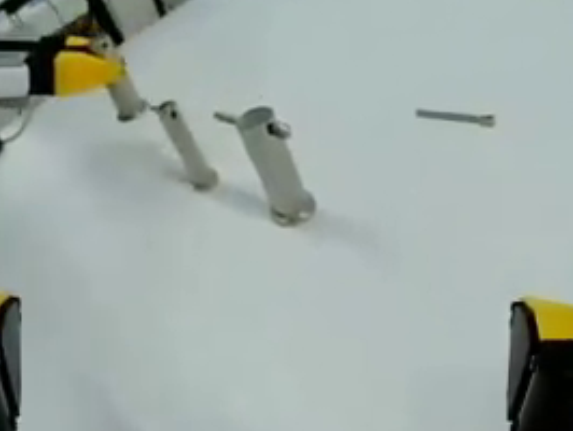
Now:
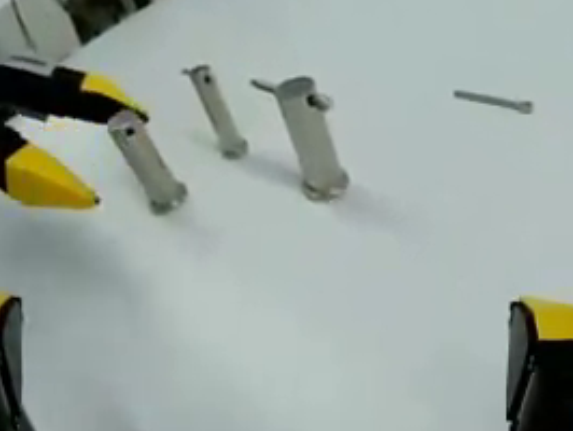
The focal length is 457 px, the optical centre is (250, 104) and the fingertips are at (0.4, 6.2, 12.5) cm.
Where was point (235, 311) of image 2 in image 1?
[211, 336]
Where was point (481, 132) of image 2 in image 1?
[446, 148]
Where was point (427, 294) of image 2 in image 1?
[399, 310]
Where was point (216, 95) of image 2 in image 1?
[183, 130]
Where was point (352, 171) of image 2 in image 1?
[317, 195]
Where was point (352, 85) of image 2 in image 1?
[316, 111]
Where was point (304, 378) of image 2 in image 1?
[281, 397]
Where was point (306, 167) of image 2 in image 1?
[272, 193]
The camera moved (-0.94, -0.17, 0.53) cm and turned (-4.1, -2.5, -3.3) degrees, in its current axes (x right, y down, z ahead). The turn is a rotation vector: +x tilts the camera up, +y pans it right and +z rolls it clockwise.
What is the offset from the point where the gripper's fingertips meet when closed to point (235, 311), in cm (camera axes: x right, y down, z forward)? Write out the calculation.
Same point in image 1: (211, 336)
Lens distortion: too large to triangulate
Depth ≈ 19.5 cm
Right of the camera ≈ -0.7 cm
Down from the camera ≈ 9.5 cm
Offset = (right, down, depth) − fingertips = (-0.7, 9.5, 19.5) − (0.4, 6.2, 12.5) = (-1.1, 3.3, 7.0) cm
Between the fingers? no
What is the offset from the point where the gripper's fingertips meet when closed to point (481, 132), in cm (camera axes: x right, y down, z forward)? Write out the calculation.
Same point in image 1: (446, 148)
Lens distortion: too large to triangulate
Depth ≈ 23.4 cm
Right of the camera ≈ 13.0 cm
Down from the camera ≈ 1.6 cm
Offset = (right, down, depth) − fingertips = (13.0, 1.6, 23.4) − (0.4, 6.2, 12.5) = (12.6, -4.6, 10.9) cm
Between the fingers? no
